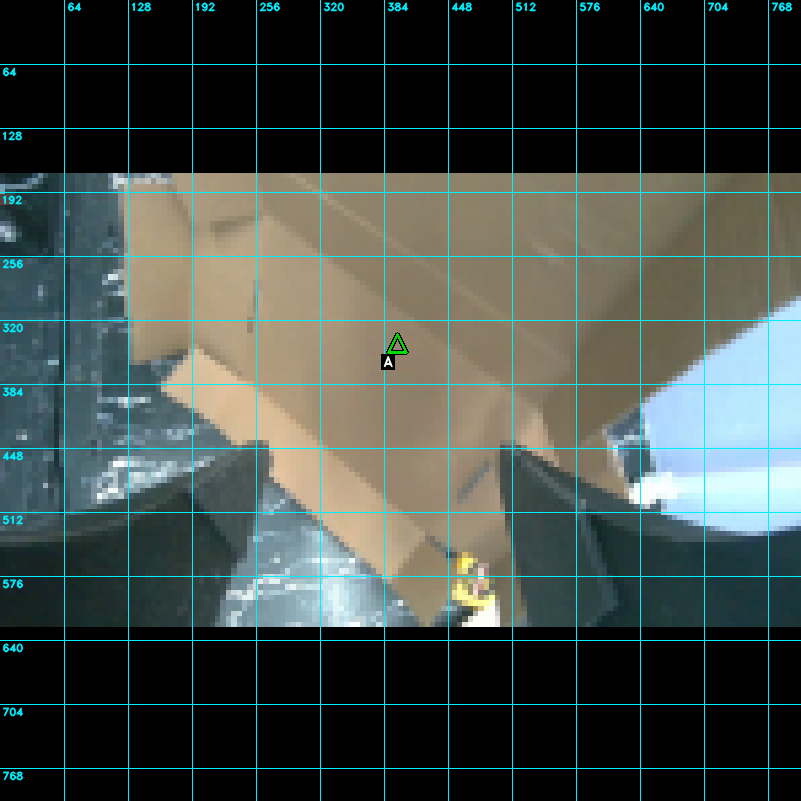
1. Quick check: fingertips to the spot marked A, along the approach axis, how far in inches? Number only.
6.1
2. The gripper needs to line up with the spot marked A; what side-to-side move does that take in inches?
0.3 right
